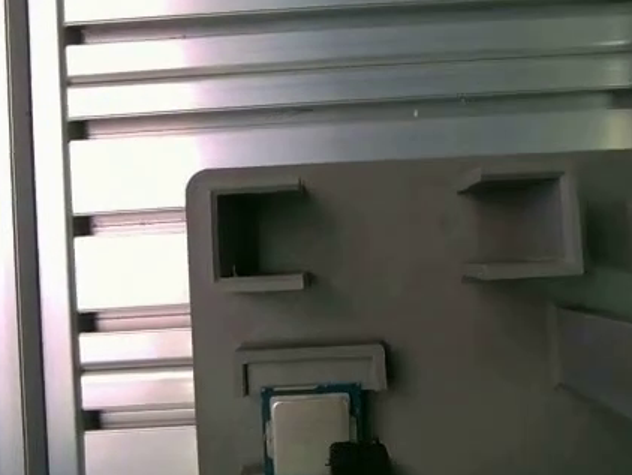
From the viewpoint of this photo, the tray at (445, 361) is 23.5 centimetres away.
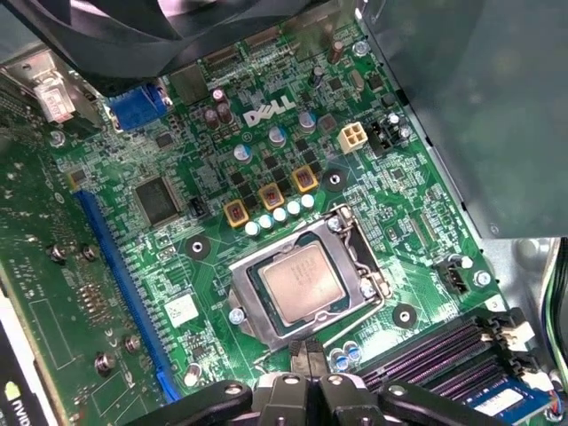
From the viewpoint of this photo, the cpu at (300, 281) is 16.6 centimetres away.
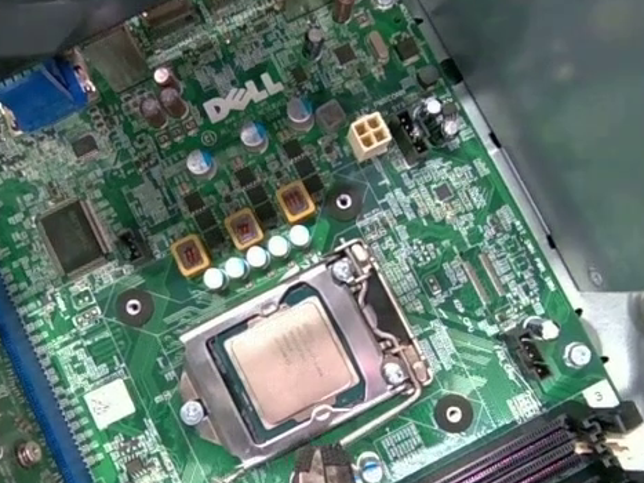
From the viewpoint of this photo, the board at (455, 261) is 18.0 centimetres away.
